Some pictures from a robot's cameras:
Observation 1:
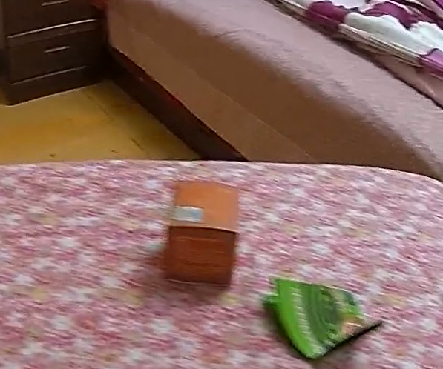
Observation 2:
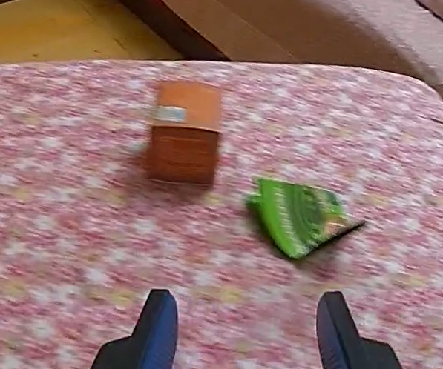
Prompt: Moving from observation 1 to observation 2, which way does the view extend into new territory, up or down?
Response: Down.

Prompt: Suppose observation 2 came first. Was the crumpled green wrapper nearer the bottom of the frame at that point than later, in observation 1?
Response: No.

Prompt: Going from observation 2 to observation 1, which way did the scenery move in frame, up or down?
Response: Down.

